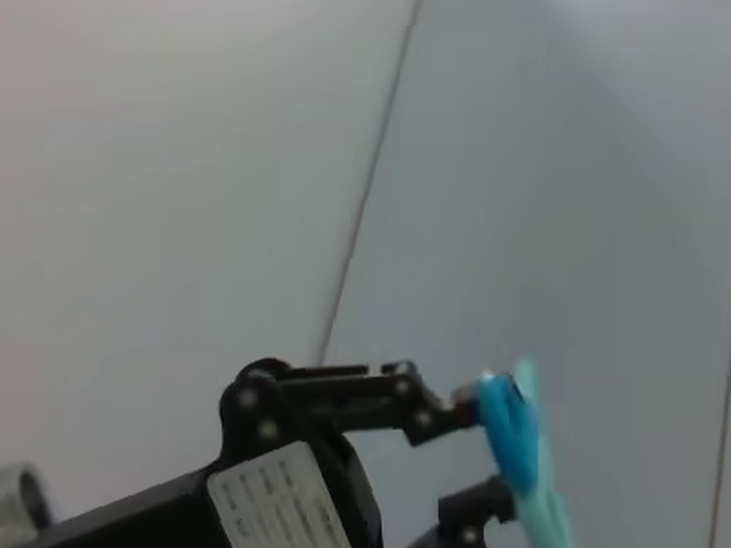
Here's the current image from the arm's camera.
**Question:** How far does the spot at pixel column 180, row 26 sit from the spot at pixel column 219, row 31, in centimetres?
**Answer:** 3.6

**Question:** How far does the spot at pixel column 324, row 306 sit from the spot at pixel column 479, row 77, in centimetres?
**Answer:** 24.7

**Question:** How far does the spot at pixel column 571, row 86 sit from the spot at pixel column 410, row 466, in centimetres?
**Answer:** 32.3

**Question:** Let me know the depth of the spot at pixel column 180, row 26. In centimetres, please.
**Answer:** 93.8

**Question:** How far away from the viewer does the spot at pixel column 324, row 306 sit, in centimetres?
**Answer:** 98.2

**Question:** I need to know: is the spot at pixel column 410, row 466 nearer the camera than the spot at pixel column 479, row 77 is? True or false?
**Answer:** True.

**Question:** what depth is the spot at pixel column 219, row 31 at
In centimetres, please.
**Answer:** 95.9

